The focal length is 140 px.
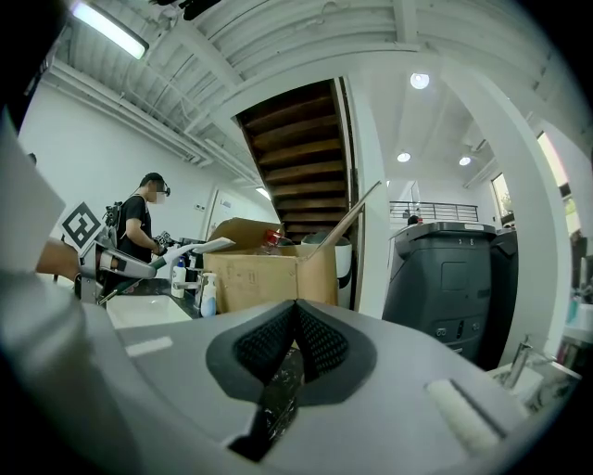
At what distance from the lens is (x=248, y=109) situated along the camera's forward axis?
1373 millimetres

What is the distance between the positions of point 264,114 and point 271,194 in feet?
3.823

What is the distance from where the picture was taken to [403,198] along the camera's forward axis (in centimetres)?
503.1

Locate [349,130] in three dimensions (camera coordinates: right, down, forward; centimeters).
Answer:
(66.8, -131.0, 147.2)

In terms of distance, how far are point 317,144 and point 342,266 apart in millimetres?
1419

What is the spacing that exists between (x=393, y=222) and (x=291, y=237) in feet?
15.293

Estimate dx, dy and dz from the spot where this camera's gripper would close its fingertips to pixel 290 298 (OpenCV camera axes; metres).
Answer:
(-0.010, 0.119, 0.249)

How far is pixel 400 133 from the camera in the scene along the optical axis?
2832 millimetres

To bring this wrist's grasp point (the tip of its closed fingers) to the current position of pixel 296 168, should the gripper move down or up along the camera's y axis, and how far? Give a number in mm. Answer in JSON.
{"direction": "up", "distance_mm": 964}

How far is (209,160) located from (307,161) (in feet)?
5.468

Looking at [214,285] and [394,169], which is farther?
[394,169]

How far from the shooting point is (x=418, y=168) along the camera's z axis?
3920 mm

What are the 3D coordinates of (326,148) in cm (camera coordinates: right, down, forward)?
(34.5, -98.7, 146.1)

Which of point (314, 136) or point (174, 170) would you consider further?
point (174, 170)

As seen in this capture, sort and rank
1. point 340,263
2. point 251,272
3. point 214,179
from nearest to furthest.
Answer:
1. point 251,272
2. point 340,263
3. point 214,179

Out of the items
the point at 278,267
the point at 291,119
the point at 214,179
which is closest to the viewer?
the point at 278,267

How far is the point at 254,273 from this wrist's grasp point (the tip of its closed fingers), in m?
0.335

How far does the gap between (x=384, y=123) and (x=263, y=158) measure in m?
3.375

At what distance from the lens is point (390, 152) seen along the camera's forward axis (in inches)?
142.52

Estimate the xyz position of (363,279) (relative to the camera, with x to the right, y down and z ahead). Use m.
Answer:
(0.264, 0.180, 0.508)

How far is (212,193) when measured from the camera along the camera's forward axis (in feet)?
8.368

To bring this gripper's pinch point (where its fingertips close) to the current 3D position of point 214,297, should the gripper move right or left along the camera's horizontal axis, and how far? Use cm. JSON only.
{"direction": "left", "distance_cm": 29.8}

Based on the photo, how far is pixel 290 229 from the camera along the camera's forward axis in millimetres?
2672

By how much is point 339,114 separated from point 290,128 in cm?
59.7

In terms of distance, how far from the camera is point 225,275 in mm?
478

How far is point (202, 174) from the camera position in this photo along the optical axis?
7.557 ft

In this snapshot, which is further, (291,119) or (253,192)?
(253,192)
